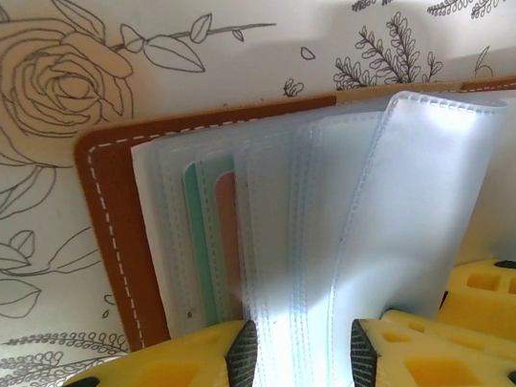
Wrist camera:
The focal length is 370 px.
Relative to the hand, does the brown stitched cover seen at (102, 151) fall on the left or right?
Should be left.
